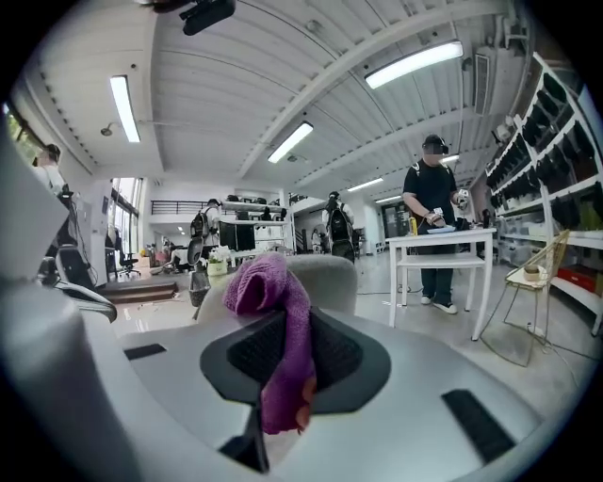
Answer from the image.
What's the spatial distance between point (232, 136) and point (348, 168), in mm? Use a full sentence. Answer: Measured point to point, point (232, 136) and point (348, 168) are 3133 millimeters apart.
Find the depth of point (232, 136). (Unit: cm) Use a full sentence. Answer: The depth of point (232, 136) is 219.4 centimeters.
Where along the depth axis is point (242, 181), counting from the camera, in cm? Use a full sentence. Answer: The distance from the camera to point (242, 181) is 374.2 centimeters.
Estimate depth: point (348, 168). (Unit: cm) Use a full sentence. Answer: The camera sees point (348, 168) at a depth of 381.5 centimeters.
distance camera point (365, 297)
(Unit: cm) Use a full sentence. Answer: Measured from the camera, point (365, 297) is 179.7 centimeters away.
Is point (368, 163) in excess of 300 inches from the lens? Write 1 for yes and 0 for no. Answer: 0
